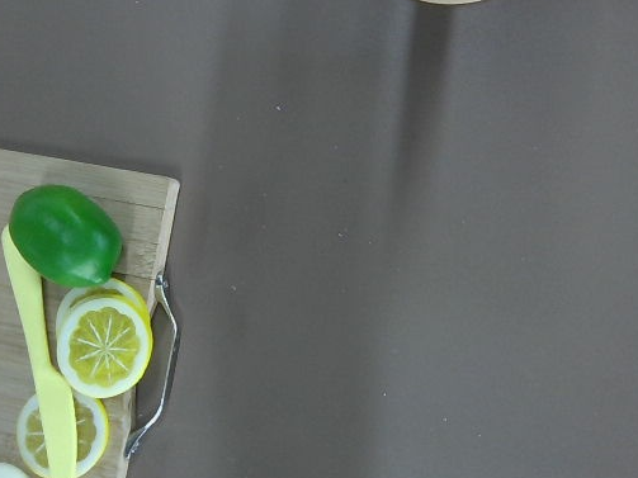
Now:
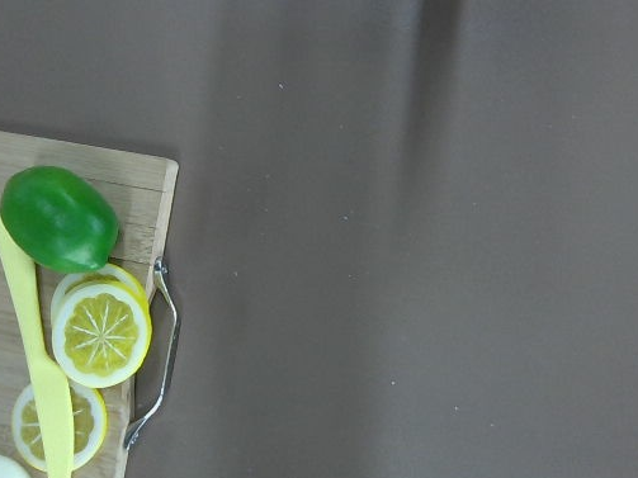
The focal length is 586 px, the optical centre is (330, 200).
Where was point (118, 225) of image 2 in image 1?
[121, 241]
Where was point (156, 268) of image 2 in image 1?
[157, 282]
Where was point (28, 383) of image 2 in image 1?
[33, 393]
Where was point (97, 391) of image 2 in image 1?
[99, 401]
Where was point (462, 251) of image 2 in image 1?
[451, 267]
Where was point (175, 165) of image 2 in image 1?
[177, 184]
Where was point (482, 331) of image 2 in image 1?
[470, 345]
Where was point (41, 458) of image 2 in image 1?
[44, 466]
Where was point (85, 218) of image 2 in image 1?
[90, 235]
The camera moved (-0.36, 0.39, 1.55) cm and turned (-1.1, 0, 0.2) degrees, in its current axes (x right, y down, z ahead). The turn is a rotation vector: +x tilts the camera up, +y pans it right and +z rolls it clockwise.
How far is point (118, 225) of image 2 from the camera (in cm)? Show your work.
Match in image 1: (121, 241)
Lens distortion: small
With the camera's turn undone = (121, 241) rotated by (1.1, 0, -0.2) degrees = (121, 230)
Disparity in y = 230 − 225 = 5 px, too small to triangulate
Estimated depth ≈ 33.8 cm
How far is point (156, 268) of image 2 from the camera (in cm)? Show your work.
Match in image 1: (157, 282)
Lens distortion: small
With the camera's turn undone = (157, 282) rotated by (1.1, 0, -0.2) degrees = (158, 271)
Disparity in y = 271 − 268 = 3 px, too small to triangulate
Estimated depth ≈ 35.5 cm
